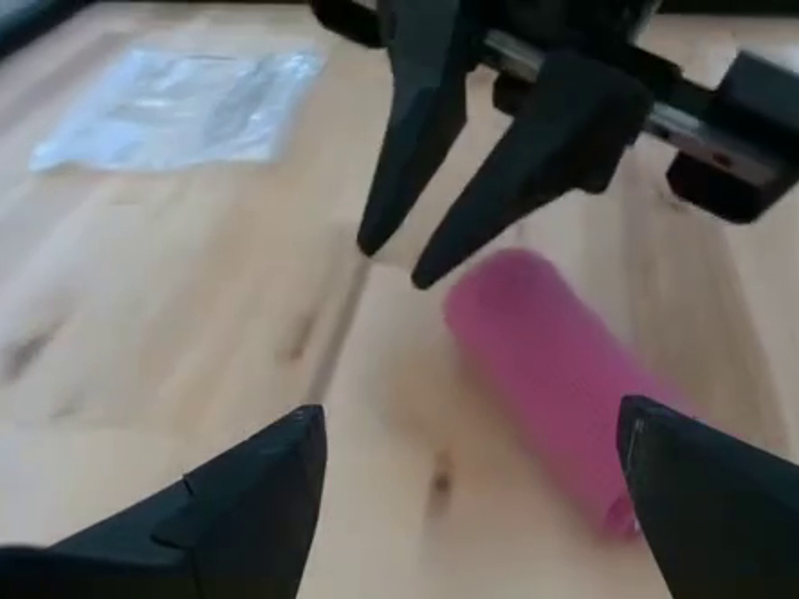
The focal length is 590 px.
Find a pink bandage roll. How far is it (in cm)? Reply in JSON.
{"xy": [560, 370], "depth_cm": 19.4}
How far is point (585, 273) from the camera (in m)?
0.277
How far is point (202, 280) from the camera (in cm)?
28.2
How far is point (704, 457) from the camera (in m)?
0.081
